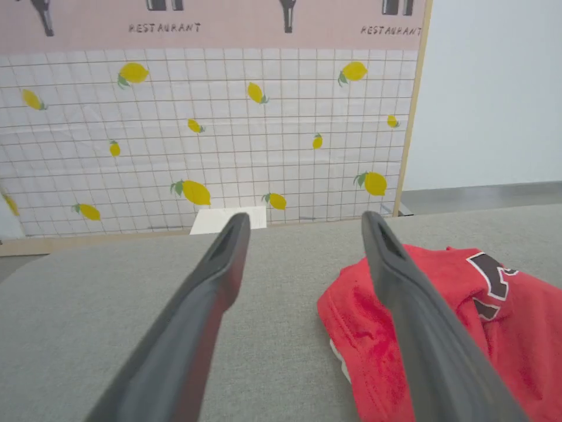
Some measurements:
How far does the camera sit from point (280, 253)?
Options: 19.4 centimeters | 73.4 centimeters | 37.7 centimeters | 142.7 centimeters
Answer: 37.7 centimeters
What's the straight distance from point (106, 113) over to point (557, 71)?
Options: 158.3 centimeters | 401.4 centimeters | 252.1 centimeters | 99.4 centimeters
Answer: 158.3 centimeters
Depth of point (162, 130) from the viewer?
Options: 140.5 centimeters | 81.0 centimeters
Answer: 81.0 centimeters
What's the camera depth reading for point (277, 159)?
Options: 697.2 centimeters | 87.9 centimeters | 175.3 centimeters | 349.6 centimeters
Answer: 87.9 centimeters
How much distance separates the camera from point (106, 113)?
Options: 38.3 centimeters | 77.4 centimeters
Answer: 77.4 centimeters
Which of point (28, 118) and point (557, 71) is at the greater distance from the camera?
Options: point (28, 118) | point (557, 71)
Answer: point (557, 71)
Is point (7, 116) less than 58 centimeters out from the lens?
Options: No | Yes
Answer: No
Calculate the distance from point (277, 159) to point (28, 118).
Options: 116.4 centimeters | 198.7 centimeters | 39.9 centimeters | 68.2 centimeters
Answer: 68.2 centimeters
